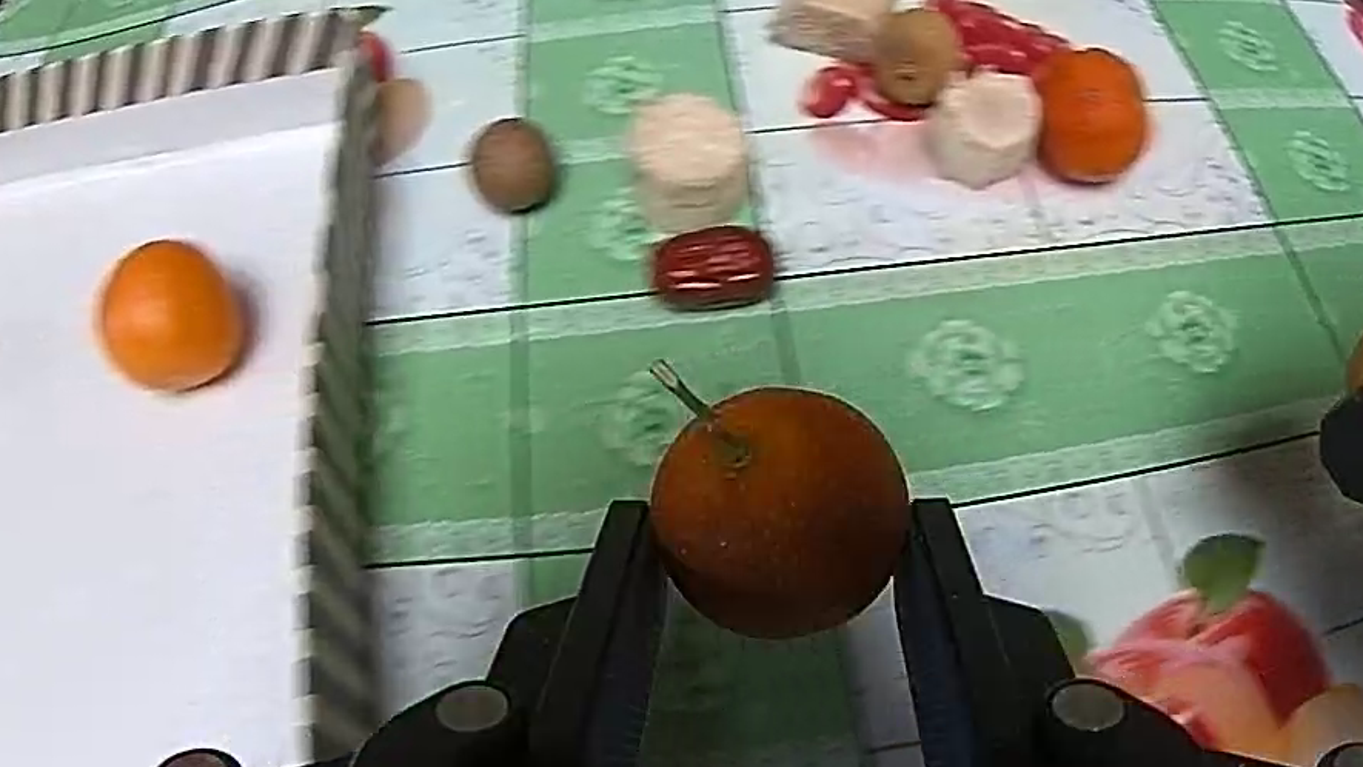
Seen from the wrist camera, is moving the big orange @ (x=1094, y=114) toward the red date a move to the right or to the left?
left
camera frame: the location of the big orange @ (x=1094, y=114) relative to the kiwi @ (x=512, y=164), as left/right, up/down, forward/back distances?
right by 136 millimetres, up by 12 millimetres, forward by 0 millimetres
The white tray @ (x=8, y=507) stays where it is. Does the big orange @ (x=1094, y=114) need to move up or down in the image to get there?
down
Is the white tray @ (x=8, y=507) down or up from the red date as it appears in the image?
down
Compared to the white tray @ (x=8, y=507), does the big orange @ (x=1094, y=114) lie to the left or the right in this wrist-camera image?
right
